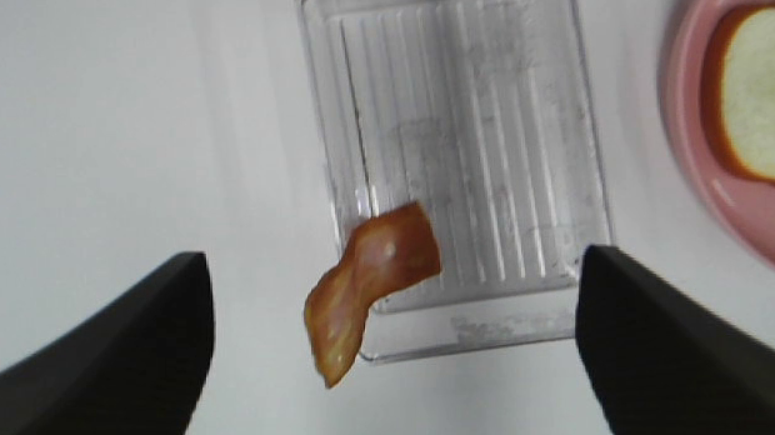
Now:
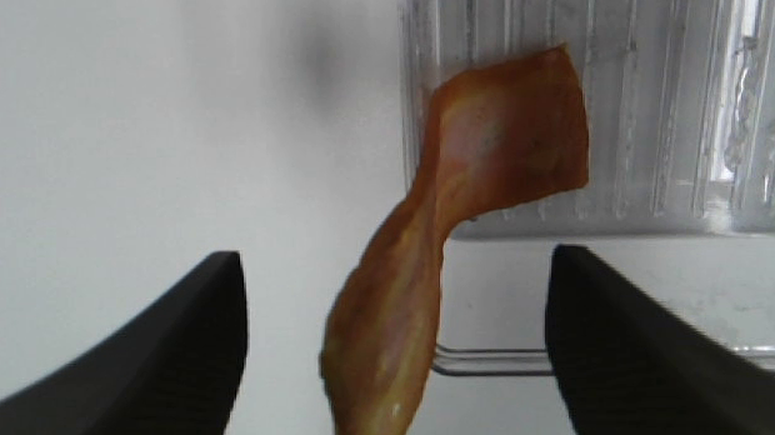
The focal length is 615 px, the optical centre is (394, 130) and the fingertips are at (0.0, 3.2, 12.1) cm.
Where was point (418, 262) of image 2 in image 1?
[345, 295]
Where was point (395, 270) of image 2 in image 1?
[333, 292]
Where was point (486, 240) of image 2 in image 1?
[397, 313]
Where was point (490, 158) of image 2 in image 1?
[389, 263]
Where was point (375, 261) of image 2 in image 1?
[323, 286]
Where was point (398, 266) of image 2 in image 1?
[334, 291]
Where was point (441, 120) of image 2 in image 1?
[360, 243]
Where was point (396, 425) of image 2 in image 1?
[341, 366]
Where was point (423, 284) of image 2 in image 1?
[350, 307]
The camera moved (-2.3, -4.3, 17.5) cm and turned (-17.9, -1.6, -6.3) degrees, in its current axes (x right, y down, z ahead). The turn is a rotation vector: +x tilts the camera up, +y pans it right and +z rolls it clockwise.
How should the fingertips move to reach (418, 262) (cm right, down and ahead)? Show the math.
Same point in image 1: (345, 295)
Lens distortion: small
With the camera's turn undone = (345, 295) rotated by (17.9, 1.6, 6.3) degrees = (357, 94)
Disparity in y = 94 − 262 = -168 px
Pixels from centre = 94 − 130 = -36 px
Depth = (focal length × move down − pixels from centre × move ahead) ÷ disparity = (615 × (-4.3) − (-36) × 17.5) ÷ (-168) = (-2644.5 − (-630)) ÷ (-168) = -2014.5 ÷ (-168) = 12.0 cm
Right of the camera = (x − centre x) × depth ÷ focal length = (418 − 394) × 12.0 ÷ 615 = 0.5 cm
Down from the camera = (y − centre y) × depth ÷ focal length = (262 − 130) × 12.0 ÷ 615 = 2.6 cm
From the fingertips = (right, down, depth) − fingertips = (0.5, 2.6, 12.0) − (0.0, 3.2, 12.1) = (0.5, -0.6, -0.1) cm
Would the fingertips close on that exact spot? yes
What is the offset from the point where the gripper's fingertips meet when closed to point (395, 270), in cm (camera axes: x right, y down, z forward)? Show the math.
Same point in image 1: (333, 292)
Lens distortion: small
With the camera's turn undone = (333, 292) rotated by (17.9, 1.6, 6.3) degrees = (346, 90)
Disparity in y = 90 − 270 = -180 px
Pixels from centre = 90 − 130 = -40 px
Depth = (focal length × move down − pixels from centre × move ahead) ÷ disparity = (615 × (-4.3) − (-40) × 17.5) ÷ (-180) = (-2644.5 − (-700)) ÷ (-180) = -1944.5 ÷ (-180) = 10.8 cm
Right of the camera = (x − centre x) × depth ÷ focal length = (395 − 394) × 10.8 ÷ 615 = 0.0 cm
Down from the camera = (y − centre y) × depth ÷ focal length = (270 − 130) × 10.8 ÷ 615 = 2.5 cm
From the fingertips = (right, down, depth) − fingertips = (0.0, 2.5, 10.8) − (0.0, 3.2, 12.1) = (0.0, -0.7, -1.3) cm
Would the fingertips close on that exact spot? maybe
